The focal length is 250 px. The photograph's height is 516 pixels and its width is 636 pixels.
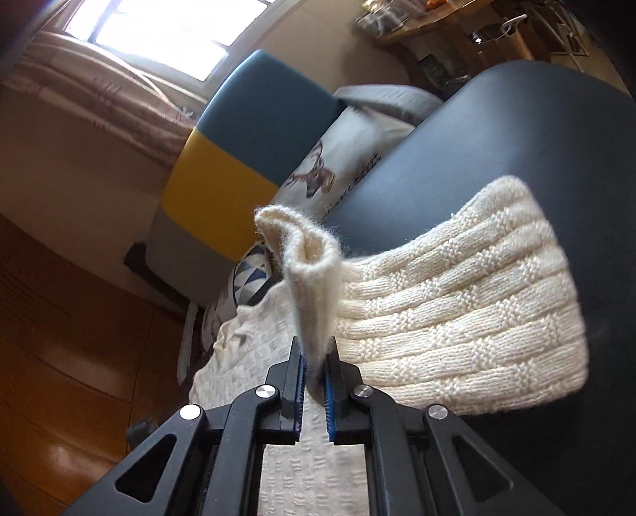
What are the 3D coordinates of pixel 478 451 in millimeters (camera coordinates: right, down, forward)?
(45, 48, 42)

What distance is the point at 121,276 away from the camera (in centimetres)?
127.4

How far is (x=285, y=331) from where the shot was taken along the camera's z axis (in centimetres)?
29.5

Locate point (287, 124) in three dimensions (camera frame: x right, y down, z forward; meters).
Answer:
(-0.086, -0.496, 0.688)

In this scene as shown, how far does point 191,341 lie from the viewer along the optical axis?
1003 mm

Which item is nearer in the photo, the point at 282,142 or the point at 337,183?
the point at 337,183

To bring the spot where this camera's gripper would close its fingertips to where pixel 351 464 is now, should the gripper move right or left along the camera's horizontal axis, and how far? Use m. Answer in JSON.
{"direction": "right", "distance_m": 0.028}

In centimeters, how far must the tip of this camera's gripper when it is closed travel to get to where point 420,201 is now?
17.5

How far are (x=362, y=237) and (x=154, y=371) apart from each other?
154.5cm

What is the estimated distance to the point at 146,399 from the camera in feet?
3.433

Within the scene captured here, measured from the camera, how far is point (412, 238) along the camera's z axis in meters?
0.208

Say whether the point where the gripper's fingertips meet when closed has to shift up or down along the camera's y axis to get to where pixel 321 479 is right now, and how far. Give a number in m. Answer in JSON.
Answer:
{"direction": "down", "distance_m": 0.133}

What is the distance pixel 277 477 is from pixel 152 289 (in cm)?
161.6

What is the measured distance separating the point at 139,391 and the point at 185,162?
1.254 m

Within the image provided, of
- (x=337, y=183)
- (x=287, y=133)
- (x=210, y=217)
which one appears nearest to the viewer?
(x=337, y=183)

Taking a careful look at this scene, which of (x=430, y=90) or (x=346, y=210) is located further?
(x=430, y=90)

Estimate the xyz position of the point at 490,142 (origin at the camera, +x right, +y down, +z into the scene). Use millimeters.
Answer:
(170, -129, 163)

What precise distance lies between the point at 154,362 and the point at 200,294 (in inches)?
25.18

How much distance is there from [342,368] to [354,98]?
0.679 m

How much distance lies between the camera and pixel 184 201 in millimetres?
846

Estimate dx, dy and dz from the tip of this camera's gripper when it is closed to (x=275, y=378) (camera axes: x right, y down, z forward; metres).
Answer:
(-0.015, 0.002, -0.042)

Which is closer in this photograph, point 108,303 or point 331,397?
point 331,397

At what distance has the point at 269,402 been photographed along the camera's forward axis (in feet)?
0.237

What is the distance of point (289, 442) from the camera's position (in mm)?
65

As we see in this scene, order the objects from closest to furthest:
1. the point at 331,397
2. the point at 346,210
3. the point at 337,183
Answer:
1. the point at 331,397
2. the point at 346,210
3. the point at 337,183

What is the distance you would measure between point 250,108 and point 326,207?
45.3cm

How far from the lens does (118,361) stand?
1.050 metres
